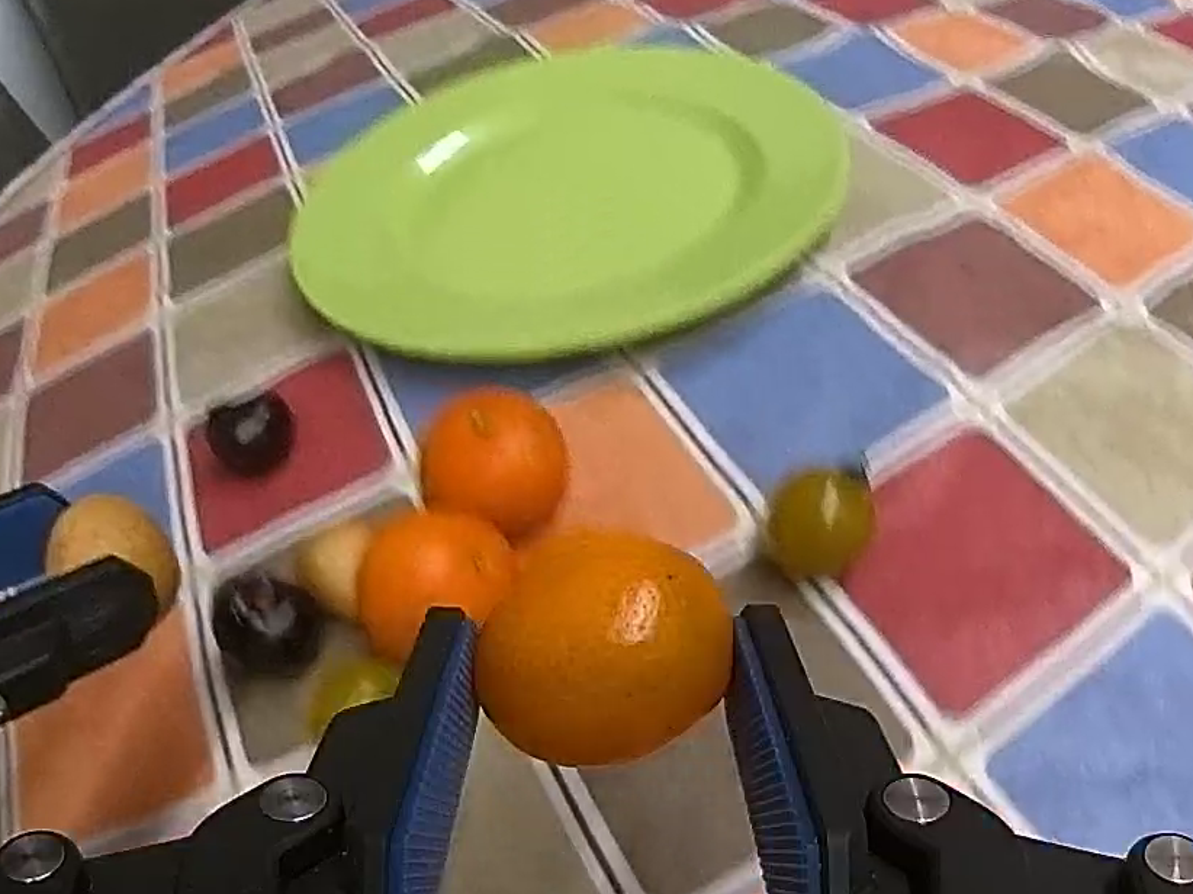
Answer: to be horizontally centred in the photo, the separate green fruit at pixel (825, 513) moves left.
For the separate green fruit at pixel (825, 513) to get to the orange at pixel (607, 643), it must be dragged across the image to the left.
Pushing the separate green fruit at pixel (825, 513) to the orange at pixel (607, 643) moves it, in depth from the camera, closer
